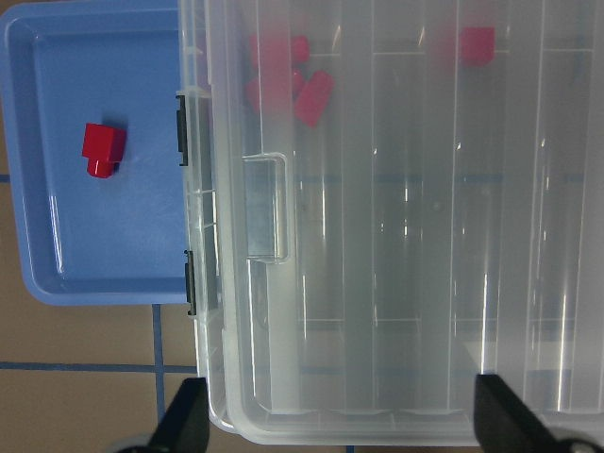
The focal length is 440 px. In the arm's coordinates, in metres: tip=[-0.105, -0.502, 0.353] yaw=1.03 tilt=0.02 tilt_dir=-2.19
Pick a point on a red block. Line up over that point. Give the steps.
Red block: at (104, 141)
Spot straight below the gripper: (324, 244)
Gap right in the picture ≈ -0.232 m
Gap up in the picture ≈ 0.121 m
Picture right, in the arm's axes = (cos(yaw), sin(yaw)) = (cos(1.03), sin(1.03)) = (0.515, 0.857)
Picture up, in the arm's axes = (-sin(yaw), cos(yaw)) = (-0.857, 0.515)
Move = gap right × picture right + gap up × picture up = -0.232 × (0.515, 0.857) + 0.121 × (-0.857, 0.515) = (-0.223, -0.137) m
Goal = tip + move = (-0.105, -0.502) + (-0.223, -0.137) = (-0.328, -0.639) m
Distance to move = √((-0.223)² + (-0.137)²) = 0.262 m
Lined up to begin with (within 0.02 m)? 0.262 ≥ 0.02, so no
